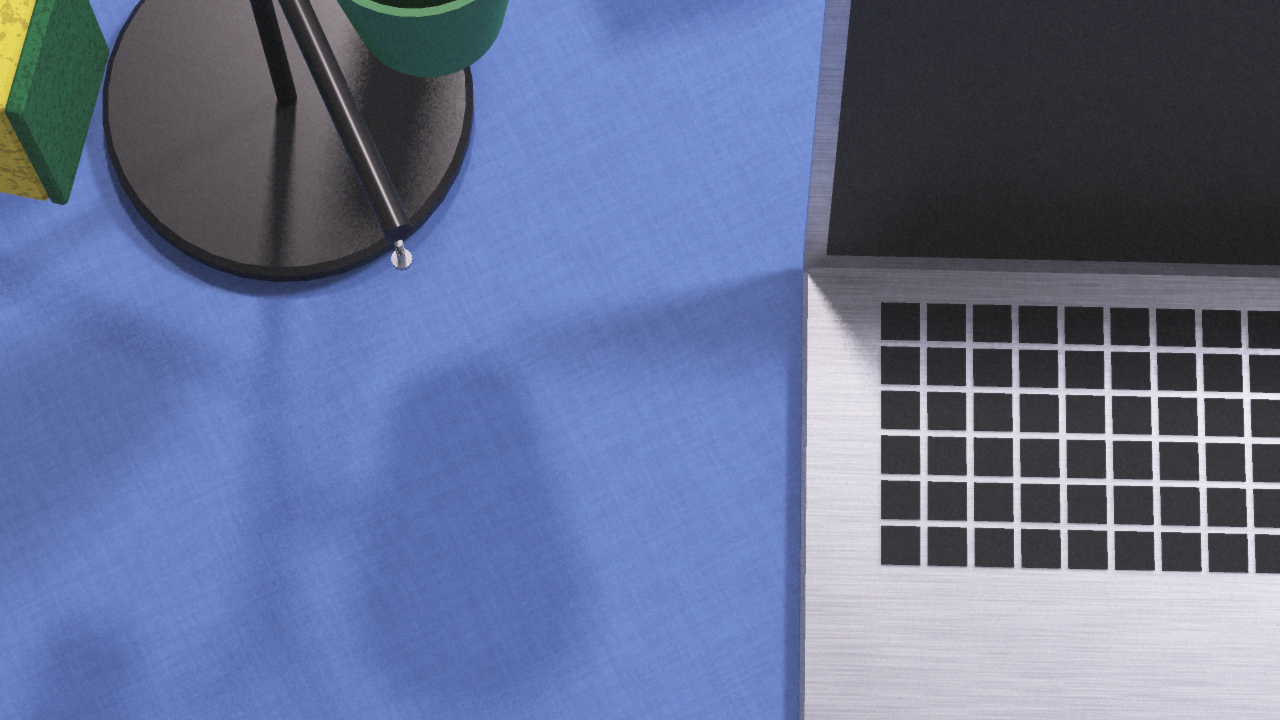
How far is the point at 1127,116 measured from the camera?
128.9 centimetres

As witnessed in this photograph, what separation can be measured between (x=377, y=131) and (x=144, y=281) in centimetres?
11.6

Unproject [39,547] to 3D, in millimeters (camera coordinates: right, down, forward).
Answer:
(-246, 77, 1350)

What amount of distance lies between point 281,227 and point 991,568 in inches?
12.81

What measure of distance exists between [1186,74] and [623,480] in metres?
0.284

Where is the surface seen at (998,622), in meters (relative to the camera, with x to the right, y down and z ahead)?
(0.145, 0.106, 1.331)

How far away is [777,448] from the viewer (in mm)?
1363

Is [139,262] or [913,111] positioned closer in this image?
[913,111]

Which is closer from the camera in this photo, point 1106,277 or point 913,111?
point 913,111

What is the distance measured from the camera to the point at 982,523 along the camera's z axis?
134.3 centimetres

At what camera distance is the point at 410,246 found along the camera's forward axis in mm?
1387

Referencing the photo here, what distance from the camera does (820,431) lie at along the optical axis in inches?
53.28

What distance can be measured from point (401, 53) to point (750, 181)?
252mm

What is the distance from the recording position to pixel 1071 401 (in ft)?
4.450

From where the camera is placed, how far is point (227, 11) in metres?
1.401

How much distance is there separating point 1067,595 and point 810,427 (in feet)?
0.409

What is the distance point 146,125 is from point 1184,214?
1.419ft

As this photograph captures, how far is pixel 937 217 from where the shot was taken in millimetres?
1343

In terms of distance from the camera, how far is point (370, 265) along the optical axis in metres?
1.384

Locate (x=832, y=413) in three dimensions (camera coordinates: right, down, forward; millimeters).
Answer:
(79, 22, 1355)

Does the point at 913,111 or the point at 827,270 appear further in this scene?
the point at 827,270
